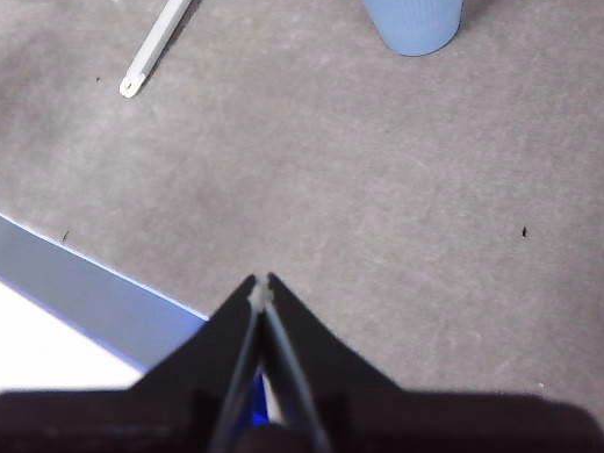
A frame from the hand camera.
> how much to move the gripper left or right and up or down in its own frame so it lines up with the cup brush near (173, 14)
To center the cup brush near (173, 14) on the tool axis, the gripper moves 8.1 cm to the left and 4.6 cm up.
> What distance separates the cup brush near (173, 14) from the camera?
Measured from the camera, the cup brush near (173, 14) is 48.3 cm away.
